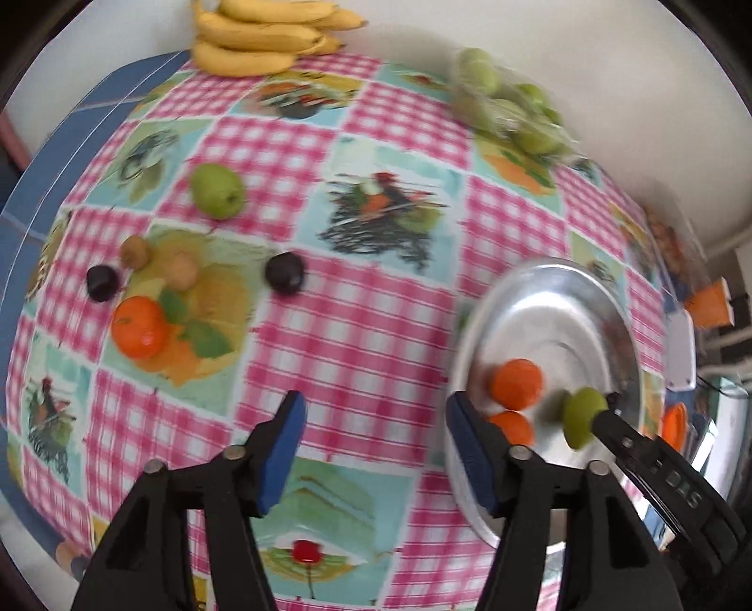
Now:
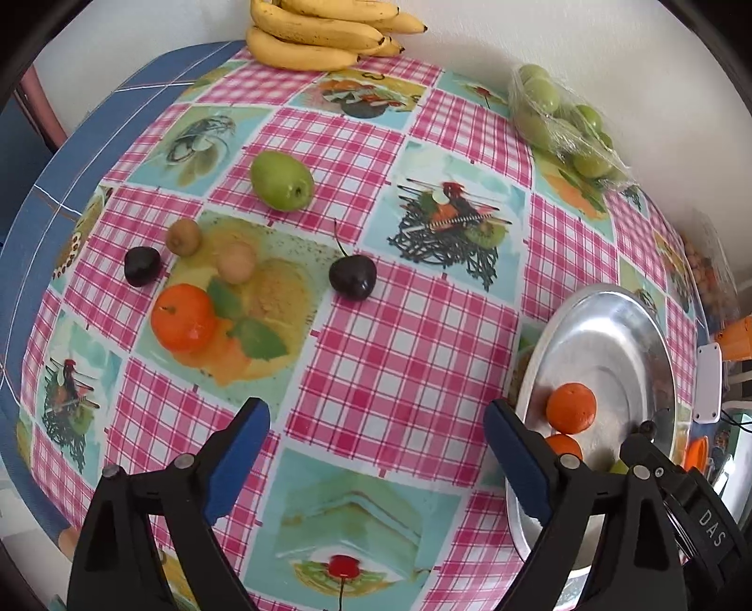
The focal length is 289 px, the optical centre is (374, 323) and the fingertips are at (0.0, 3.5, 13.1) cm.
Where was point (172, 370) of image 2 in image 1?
[134, 376]
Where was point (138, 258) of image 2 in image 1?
[98, 276]
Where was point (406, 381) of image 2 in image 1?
[345, 369]
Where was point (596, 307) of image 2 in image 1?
[541, 281]
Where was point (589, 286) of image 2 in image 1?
[532, 261]
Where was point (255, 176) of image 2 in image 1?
[196, 187]
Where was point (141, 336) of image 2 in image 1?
[106, 348]
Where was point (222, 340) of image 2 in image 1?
[174, 344]
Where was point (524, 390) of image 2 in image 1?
[460, 367]
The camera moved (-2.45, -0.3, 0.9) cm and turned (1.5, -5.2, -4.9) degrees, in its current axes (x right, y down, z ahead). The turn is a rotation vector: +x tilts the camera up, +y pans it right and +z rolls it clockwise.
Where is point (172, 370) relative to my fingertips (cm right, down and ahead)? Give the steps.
Same point in image 1: (134, 376)
Lens distortion: too large to triangulate
Depth by eye ≈ 15.0 cm
Right of the camera ≈ -13.0 cm
Down from the camera ≈ 3.0 cm
From the fingertips = (right, down, depth) - fingertips = (-13.0, 3.0, 15.0) - (0.0, 3.5, 13.1) = (-13.0, -0.5, 1.9) cm
Between the fingers? no
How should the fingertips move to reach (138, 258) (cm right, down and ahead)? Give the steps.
Same point in image 1: (98, 276)
Lens distortion: too large to triangulate
Depth by eye ≈ 14.3 cm
Right of the camera ≈ -16.0 cm
Down from the camera ≈ -4.4 cm
From the fingertips = (right, down, depth) - fingertips = (-16.0, -4.4, 14.3) - (0.0, 3.5, 13.1) = (-16.0, -7.9, 1.2) cm
Between the fingers? no
